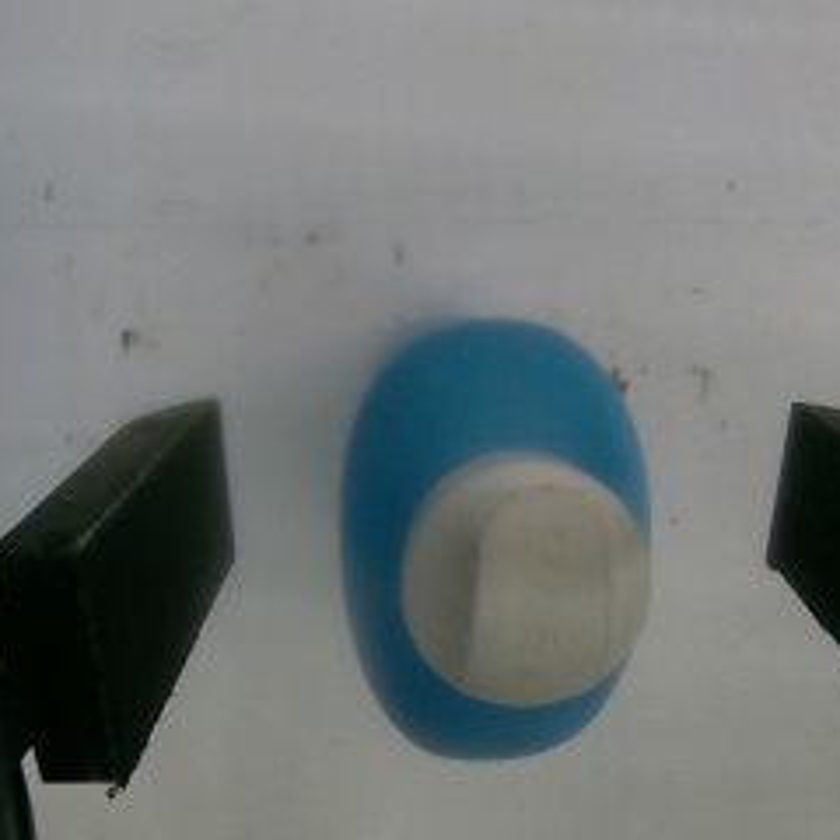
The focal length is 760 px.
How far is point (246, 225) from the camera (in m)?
0.272
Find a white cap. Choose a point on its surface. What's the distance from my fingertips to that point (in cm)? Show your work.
Where the fingertips would meet: at (492, 470), depth ≈ 11.4 cm
White cap: at (526, 547), depth ≈ 8.8 cm
Forward = object depth − fingertip depth = 8.8 − 11.4 = -2.6 cm
Right of the fingertips ≈ 0.2 cm
Down from the fingertips ≈ 0.7 cm
Straight-line distance = √(forward² + right² + down²) = √((-2.6)² + 0.2² + 0.7²) = 2.7 cm
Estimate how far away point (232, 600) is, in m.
0.286
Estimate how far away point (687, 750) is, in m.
0.301
